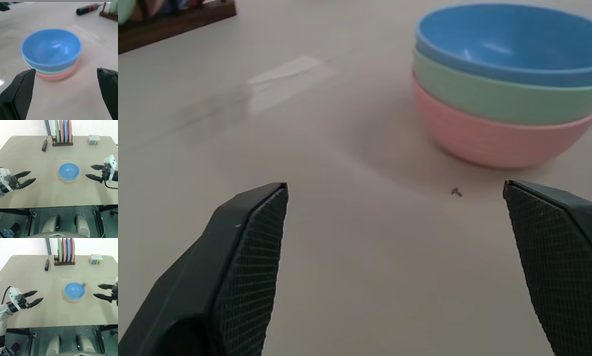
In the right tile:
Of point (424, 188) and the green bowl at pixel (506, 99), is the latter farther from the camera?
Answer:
no
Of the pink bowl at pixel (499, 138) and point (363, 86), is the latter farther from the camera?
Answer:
yes
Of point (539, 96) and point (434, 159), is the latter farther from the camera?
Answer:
yes
